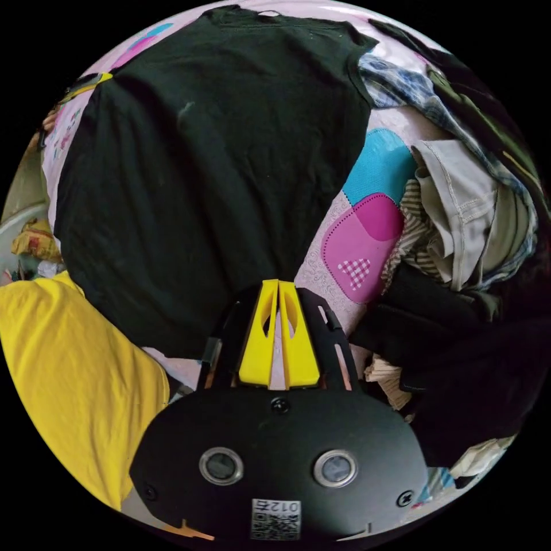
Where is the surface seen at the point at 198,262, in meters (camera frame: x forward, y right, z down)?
(0.228, -0.119, -0.029)

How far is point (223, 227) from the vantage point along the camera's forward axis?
0.664ft

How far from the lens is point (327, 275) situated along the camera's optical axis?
0.812 ft

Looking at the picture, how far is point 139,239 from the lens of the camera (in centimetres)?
20.5

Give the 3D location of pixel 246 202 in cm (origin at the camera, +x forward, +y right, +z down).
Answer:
(19.2, -4.0, -10.1)

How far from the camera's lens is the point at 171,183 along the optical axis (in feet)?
0.572

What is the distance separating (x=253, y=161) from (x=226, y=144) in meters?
0.045

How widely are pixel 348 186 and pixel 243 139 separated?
0.507ft

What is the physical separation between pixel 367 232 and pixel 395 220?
0.059 meters

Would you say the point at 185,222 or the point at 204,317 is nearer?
the point at 185,222

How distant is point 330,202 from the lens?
192mm

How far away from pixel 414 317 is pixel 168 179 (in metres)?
0.429

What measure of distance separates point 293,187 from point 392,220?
165mm

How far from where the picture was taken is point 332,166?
0.560ft

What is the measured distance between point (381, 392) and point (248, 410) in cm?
48.1

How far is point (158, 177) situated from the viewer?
167mm

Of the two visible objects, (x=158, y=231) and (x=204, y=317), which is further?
(x=204, y=317)

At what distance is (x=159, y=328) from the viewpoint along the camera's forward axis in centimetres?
27.9

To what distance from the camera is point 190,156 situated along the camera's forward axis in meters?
0.159

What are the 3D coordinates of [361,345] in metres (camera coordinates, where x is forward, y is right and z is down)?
(0.289, 0.172, 0.132)

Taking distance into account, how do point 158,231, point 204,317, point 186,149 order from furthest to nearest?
1. point 204,317
2. point 158,231
3. point 186,149

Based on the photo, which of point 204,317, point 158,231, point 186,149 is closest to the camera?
point 186,149
